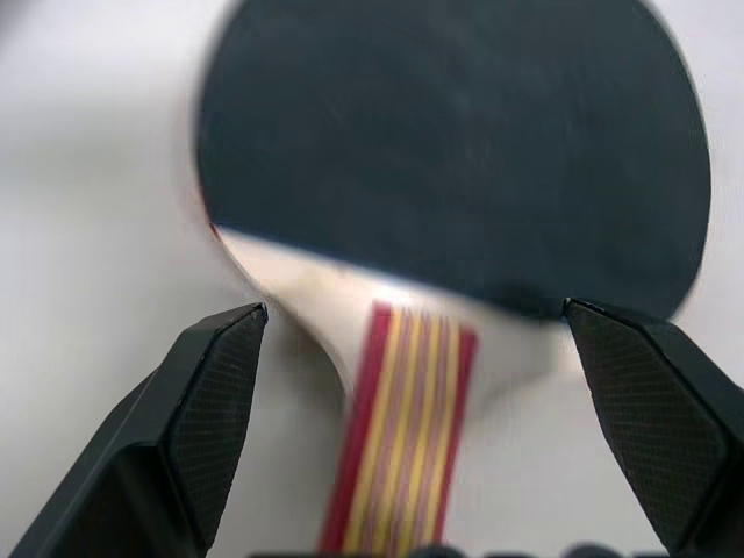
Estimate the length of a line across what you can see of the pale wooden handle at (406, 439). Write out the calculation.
Physical size ≈ 2.5 cm
Opposite edges: (348, 426), (456, 451)
Apparent size = √((456 − 348)² + (451 − 426)²) = 111 px
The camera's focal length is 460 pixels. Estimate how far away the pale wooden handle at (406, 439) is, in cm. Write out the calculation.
Distance from the camera = focal length × physical size ÷ apparent size = 460 × 2.5 ÷ 111 = 10.4 cm
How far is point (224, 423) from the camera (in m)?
0.08
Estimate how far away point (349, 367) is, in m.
0.11
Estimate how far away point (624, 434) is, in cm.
8.1
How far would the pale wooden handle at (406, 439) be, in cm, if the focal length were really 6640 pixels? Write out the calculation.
Distance from the camera = focal length × physical size ÷ apparent size = 6640 × 2.5 ÷ 111 = 149.5 cm
